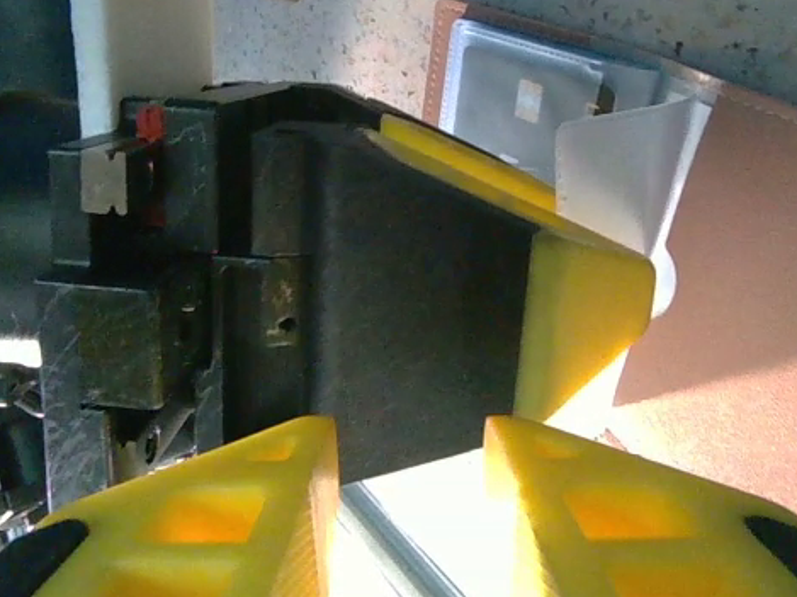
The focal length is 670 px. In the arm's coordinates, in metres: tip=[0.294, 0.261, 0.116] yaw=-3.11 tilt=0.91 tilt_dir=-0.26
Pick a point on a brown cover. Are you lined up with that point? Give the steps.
Brown cover: at (777, 381)
Spot straight below the gripper: (524, 393)
Offset right in the picture ≈ 0.007 m
Offset up in the picture ≈ -0.025 m
Picture right, in the arm's axes = (cos(yaw), sin(yaw)) = (cos(-3.11), sin(-3.11)) = (-1.000, -0.032)
Picture up, in the arm's axes = (-sin(yaw), cos(yaw)) = (0.032, -1.000)
Move = offset right * picture right + offset up * picture up = 0.007 * (-1.000, -0.032) + (-0.025) * (0.032, -1.000) = (-0.008, 0.025) m
Target = tip + move = (0.294, 0.261) + (-0.008, 0.025) = (0.286, 0.286) m
Distance to move = sqrt((-0.008)^2 + 0.025^2) = 0.026 m
Lined up (within 0.02 m)? 0.026 >= 0.02, so no
